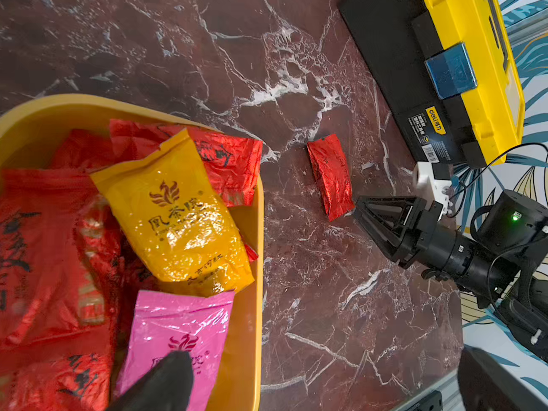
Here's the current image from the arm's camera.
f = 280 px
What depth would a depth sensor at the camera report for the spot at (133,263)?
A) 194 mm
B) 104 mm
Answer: A
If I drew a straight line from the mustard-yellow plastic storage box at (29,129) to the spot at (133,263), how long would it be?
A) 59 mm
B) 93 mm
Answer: B
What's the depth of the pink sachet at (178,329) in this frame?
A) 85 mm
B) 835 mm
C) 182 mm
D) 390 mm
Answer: C
